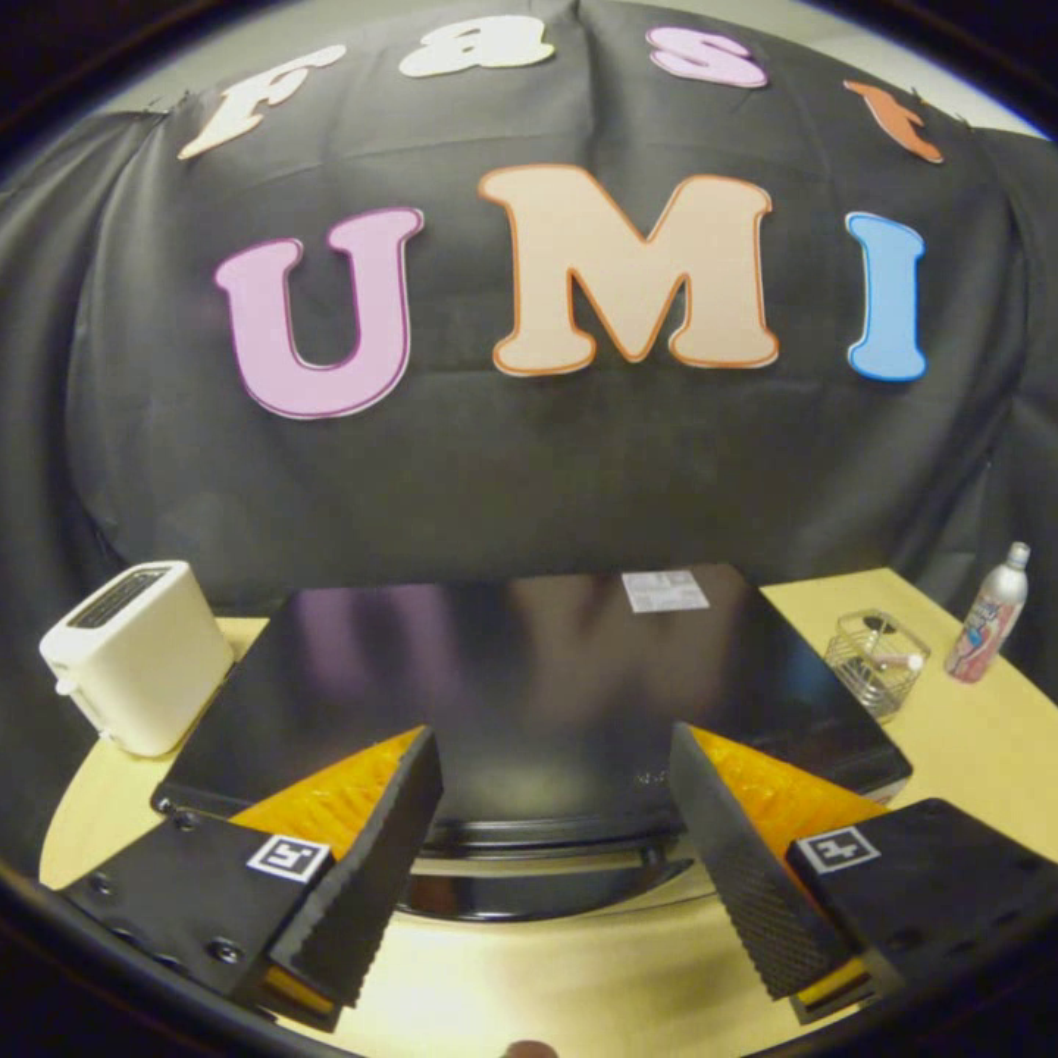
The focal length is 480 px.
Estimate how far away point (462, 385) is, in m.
0.546
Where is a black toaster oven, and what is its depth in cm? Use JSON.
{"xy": [522, 661], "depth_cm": 25.1}
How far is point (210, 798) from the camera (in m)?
0.141
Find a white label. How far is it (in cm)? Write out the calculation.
Location: (663, 591)
Edge pixels: (626, 594), (701, 589)
Apparent size = √((701 − 626)² + (594 − 589)²) = 75 px
True size ≈ 5.2 cm
Distance = focal length × true size ÷ apparent size = 480 × 5.2 ÷ 75 = 33.3 cm
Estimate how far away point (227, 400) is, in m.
0.524
